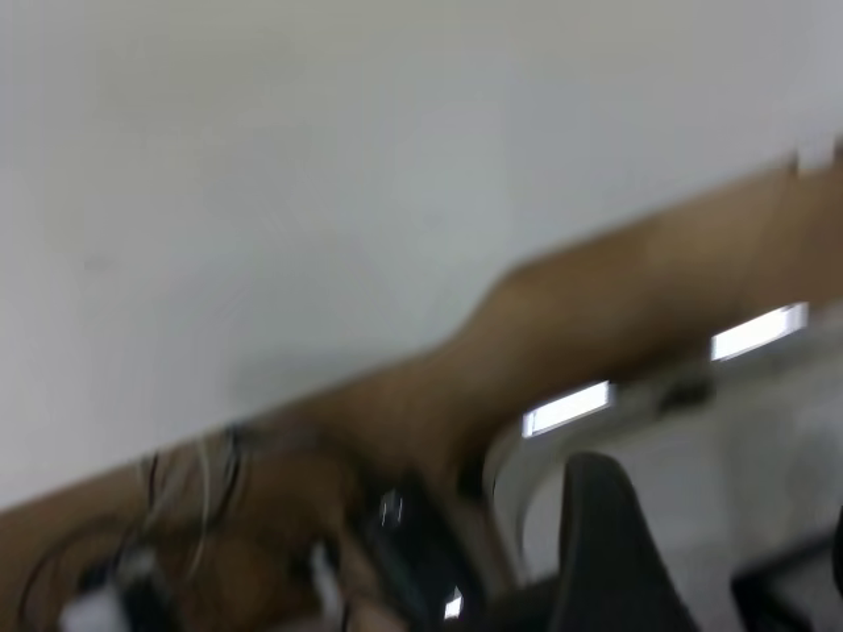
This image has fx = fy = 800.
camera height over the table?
around 441 millimeters

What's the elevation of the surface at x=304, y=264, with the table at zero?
around 0 millimeters

